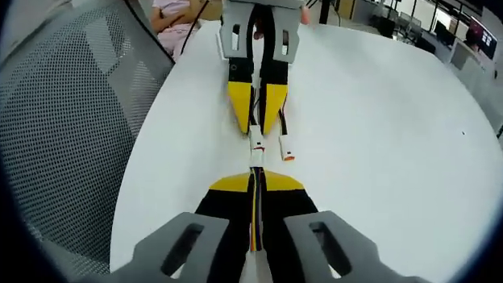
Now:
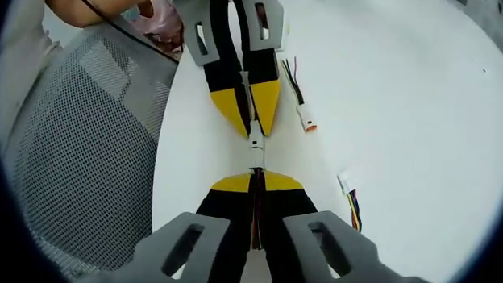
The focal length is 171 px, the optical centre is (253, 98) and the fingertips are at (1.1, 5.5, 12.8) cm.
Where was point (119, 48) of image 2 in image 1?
[122, 29]
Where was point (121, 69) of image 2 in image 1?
[114, 50]
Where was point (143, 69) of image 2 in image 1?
[138, 55]
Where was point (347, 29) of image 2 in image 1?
[341, 74]
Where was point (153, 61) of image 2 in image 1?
[150, 50]
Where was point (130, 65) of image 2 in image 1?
[125, 48]
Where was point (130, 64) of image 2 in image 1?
[126, 46]
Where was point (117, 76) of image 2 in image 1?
[110, 54]
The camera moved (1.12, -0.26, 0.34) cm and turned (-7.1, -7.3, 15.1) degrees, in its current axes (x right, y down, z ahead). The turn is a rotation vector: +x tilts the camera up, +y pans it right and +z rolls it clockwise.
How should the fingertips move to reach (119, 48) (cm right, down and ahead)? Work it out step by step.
Same point in image 1: (122, 29)
Lens distortion: too large to triangulate
Depth by eye ≈ 19.9 cm
Right of the camera ≈ -21.2 cm
Down from the camera ≈ -7.8 cm
Offset = (right, down, depth) - fingertips = (-21.2, -7.8, 19.9) - (1.1, 5.5, 12.8) = (-22.3, -13.3, 7.1) cm
Would closing now pinch that exact spot? no
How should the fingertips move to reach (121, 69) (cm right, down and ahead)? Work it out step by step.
Same point in image 1: (114, 50)
Lens distortion: too large to triangulate
Depth by eye ≈ 19.7 cm
Right of the camera ≈ -19.9 cm
Down from the camera ≈ -4.3 cm
Offset = (right, down, depth) - fingertips = (-19.9, -4.3, 19.7) - (1.1, 5.5, 12.8) = (-21.0, -9.8, 6.9) cm
Would closing now pinch that exact spot? no
